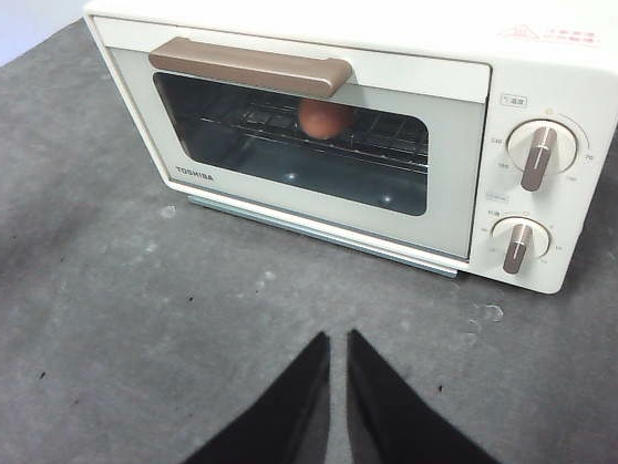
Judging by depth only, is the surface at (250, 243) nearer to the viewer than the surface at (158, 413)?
no
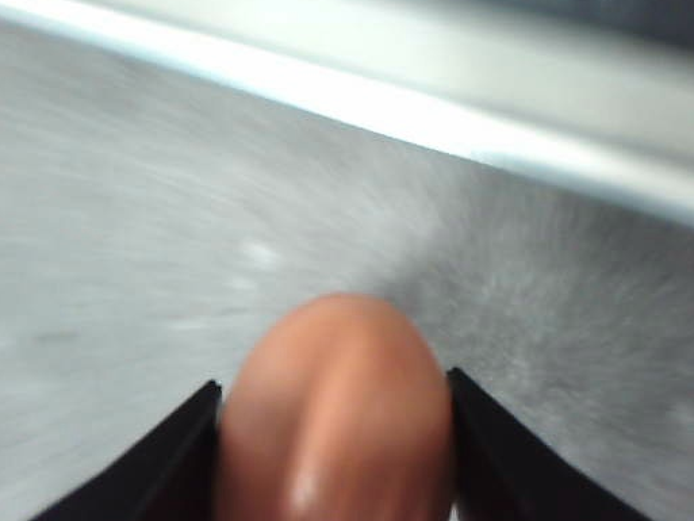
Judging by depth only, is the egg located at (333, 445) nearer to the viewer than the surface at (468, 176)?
yes
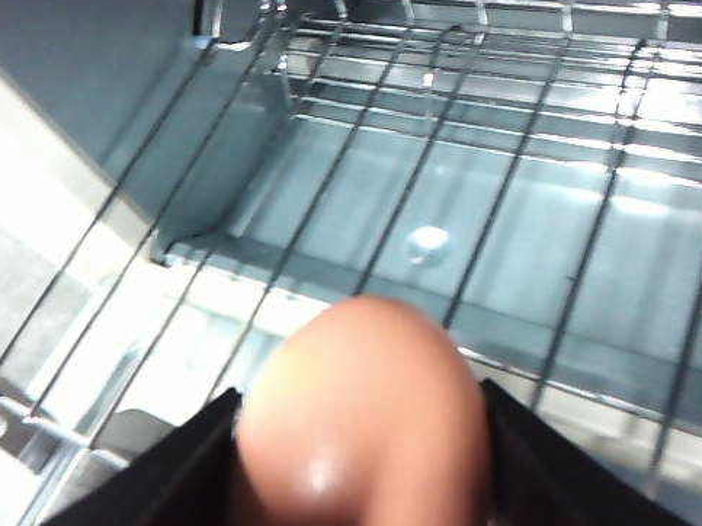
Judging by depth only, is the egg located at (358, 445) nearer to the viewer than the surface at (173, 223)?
yes
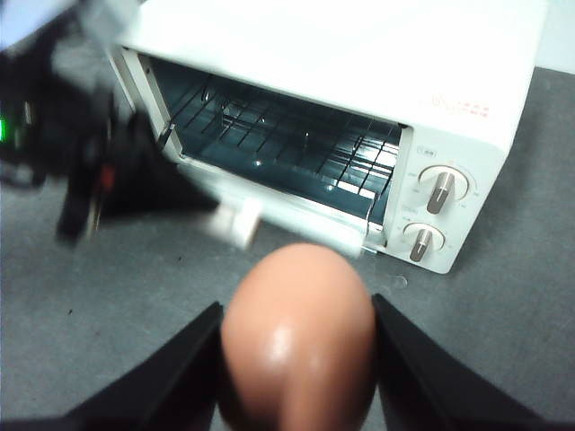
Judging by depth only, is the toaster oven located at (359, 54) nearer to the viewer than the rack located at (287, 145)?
yes
